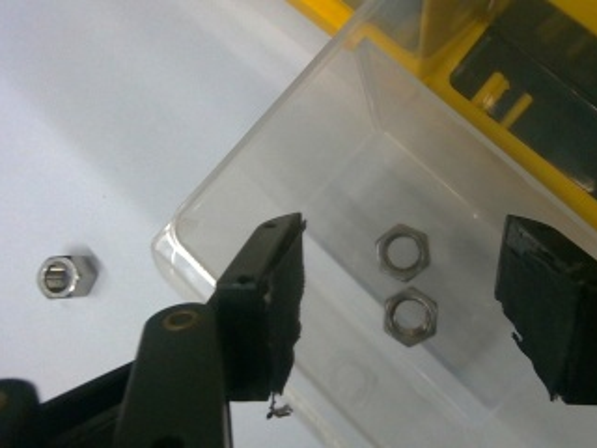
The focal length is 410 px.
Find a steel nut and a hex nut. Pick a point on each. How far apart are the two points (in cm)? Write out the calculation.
Steel nut: at (409, 335), depth ~ 15.8 cm
Hex nut: at (66, 275), depth ~ 19.8 cm
Gap in the image plane ~ 16.5 cm
Depth gap = 19.8 - 15.8 = 4.0 cm
Straight-line distance = sqrt(gap in the image plane**2 + depth gap**2) = sqrt(16.5**2 + 4.0**2) = 17.0 cm
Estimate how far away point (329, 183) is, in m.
0.200
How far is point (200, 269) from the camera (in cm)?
9.9
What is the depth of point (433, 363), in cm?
18.7
